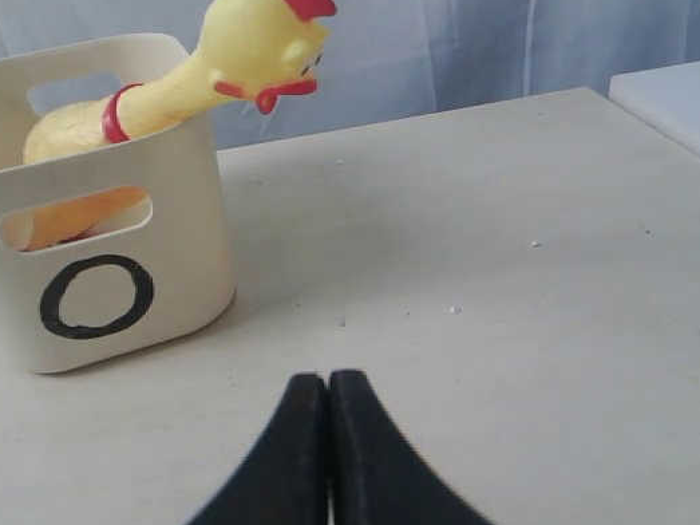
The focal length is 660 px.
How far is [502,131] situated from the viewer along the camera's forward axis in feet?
2.099

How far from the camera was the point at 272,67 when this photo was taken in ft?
0.958

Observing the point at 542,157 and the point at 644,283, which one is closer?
the point at 644,283

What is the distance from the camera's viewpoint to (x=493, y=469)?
1.076 feet

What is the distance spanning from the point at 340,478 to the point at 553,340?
0.325m

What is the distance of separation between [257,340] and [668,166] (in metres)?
0.366

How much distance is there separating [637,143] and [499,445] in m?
0.363

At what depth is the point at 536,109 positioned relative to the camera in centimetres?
67.6

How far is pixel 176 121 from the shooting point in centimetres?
35.3

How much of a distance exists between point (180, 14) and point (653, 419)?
23.95 inches

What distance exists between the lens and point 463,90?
31.16 inches

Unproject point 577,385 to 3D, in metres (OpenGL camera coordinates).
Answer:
(0.123, -0.066, -0.368)

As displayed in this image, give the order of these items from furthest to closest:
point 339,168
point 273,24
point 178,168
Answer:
1. point 339,168
2. point 178,168
3. point 273,24

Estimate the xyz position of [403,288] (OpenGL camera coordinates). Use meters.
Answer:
(0.036, -0.018, -0.452)

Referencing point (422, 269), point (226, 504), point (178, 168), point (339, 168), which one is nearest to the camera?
point (226, 504)

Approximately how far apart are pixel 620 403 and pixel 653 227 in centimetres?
17.9

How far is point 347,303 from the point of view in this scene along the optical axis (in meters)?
0.445

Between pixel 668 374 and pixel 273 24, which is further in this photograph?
pixel 668 374

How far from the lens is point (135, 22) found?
0.708 meters

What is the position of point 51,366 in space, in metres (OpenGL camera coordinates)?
(-0.185, -0.064, -0.406)

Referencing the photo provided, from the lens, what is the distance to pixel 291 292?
46.0 cm

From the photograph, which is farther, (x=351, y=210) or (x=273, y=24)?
(x=351, y=210)

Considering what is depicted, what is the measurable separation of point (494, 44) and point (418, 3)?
0.104 m
